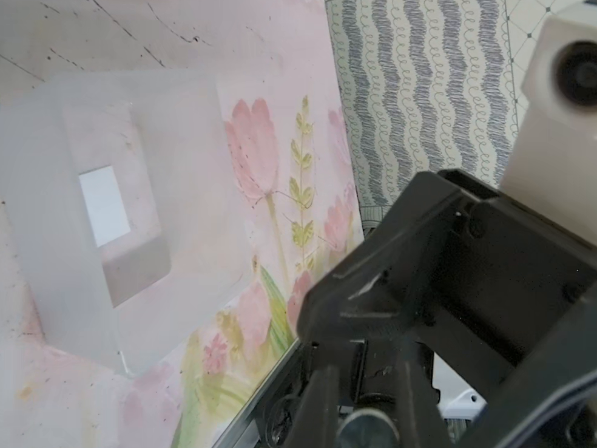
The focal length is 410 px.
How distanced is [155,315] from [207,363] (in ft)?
0.245

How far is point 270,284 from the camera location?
0.465 metres

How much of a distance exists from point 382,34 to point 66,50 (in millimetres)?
503

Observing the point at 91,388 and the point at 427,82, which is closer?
the point at 91,388

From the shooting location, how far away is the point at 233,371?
41.2 cm

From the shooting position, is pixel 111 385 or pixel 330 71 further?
pixel 330 71

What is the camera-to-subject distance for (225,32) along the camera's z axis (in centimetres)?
40.1

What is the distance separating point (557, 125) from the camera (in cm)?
13.0

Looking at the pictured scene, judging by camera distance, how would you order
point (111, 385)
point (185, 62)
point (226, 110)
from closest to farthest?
1. point (111, 385)
2. point (185, 62)
3. point (226, 110)

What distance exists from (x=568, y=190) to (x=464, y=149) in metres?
0.543

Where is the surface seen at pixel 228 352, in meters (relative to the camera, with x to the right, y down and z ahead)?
(-0.059, 0.105, 0.405)

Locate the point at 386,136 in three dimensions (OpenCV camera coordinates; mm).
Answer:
(159, -146, 701)

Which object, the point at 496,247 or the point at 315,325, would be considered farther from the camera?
the point at 496,247

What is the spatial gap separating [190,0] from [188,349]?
0.279 metres

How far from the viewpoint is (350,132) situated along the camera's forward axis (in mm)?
733

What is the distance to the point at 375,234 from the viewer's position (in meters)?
0.144

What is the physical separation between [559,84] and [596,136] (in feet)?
0.060

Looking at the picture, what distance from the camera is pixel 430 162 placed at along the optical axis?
67.8 cm

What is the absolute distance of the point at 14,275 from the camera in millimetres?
258

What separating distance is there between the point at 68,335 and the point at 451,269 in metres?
0.205

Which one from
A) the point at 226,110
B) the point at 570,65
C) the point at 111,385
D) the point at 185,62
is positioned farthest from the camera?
the point at 226,110

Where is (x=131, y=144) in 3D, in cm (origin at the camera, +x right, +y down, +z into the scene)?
(-11.7, -5.6, 31.4)

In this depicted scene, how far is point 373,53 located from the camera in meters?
0.660
